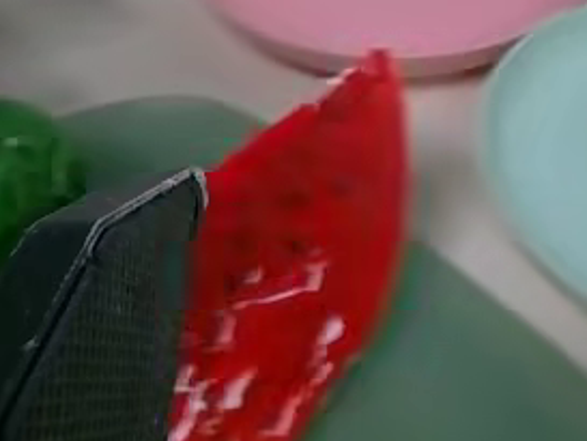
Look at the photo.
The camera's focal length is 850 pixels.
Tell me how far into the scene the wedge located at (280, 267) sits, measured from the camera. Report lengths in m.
About 0.228 m from the camera.
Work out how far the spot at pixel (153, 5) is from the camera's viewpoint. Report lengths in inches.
15.6 in from the camera.
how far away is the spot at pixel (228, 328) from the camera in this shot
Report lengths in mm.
Somewhere near 218 mm.
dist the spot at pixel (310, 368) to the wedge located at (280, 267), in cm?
~2.9 cm
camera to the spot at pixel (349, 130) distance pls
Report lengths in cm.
Roughly 24.0 cm.
